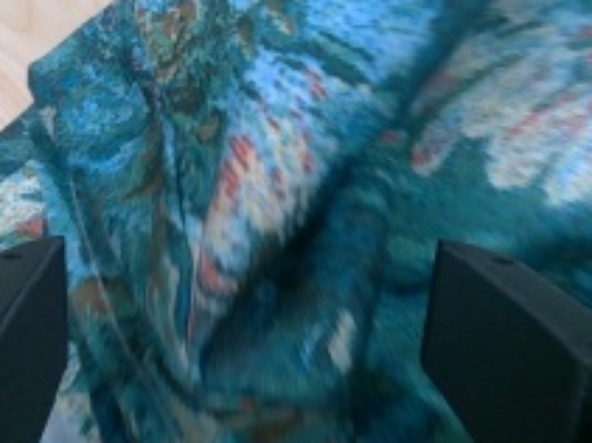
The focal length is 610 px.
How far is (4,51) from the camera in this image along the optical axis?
0.654 feet

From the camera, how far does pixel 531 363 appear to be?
0.08 metres

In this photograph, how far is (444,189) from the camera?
17.0cm

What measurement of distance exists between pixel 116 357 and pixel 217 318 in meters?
0.03

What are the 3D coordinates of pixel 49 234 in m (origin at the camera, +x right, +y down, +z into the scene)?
(-0.069, 0.004, 0.162)

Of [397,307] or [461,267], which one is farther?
[397,307]

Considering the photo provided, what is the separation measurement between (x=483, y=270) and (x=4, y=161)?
14.3 centimetres

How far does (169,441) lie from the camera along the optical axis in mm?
133

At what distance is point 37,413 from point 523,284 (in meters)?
0.07

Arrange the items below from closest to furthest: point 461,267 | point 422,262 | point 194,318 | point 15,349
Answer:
point 15,349, point 461,267, point 194,318, point 422,262

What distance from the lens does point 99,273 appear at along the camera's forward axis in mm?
145

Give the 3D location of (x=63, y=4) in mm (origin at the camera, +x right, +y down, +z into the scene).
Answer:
(-85, -80, 214)

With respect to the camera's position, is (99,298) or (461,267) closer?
(461,267)

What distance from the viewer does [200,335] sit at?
0.420 ft

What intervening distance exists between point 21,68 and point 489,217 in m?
0.15

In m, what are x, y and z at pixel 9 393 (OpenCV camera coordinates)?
(-0.034, 0.021, 0.068)

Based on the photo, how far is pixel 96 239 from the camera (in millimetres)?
147

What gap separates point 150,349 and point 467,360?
7.4cm

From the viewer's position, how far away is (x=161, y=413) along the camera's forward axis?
0.14 meters

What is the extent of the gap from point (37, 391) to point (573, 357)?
0.07m

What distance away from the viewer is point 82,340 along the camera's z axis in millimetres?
145

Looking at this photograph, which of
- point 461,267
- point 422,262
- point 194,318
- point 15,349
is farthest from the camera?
point 422,262

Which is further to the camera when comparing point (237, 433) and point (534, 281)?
point (237, 433)
